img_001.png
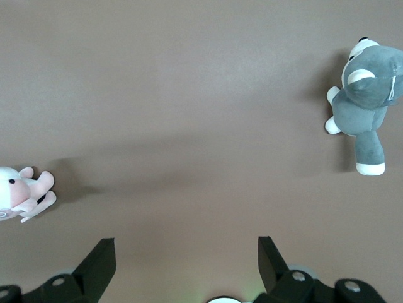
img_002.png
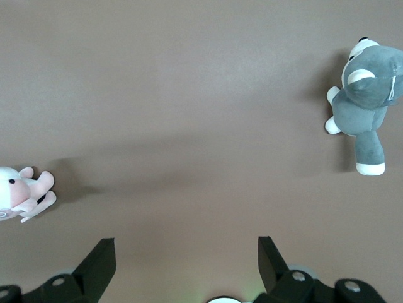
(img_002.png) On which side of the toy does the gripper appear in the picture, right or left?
left
